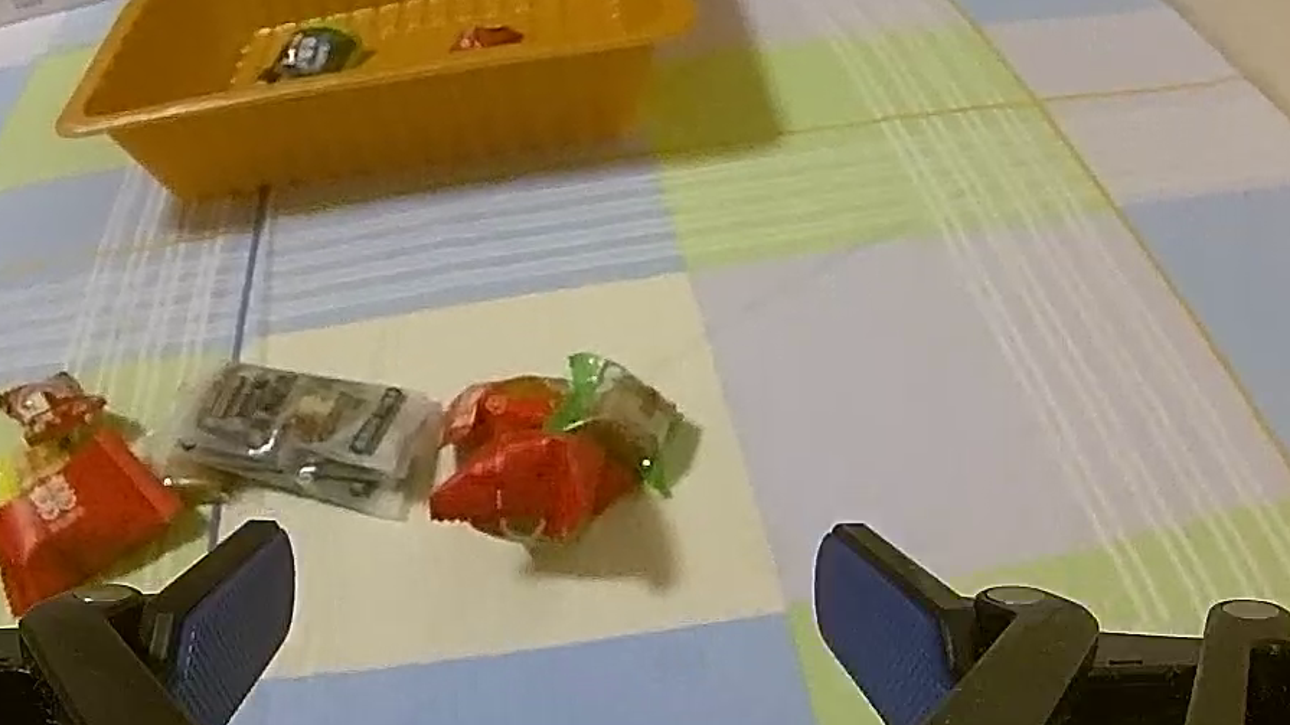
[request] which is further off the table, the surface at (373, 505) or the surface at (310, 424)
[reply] The surface at (310, 424)
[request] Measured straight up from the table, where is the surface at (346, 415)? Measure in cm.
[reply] 1.8 cm
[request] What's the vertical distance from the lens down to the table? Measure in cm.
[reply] 26.6 cm
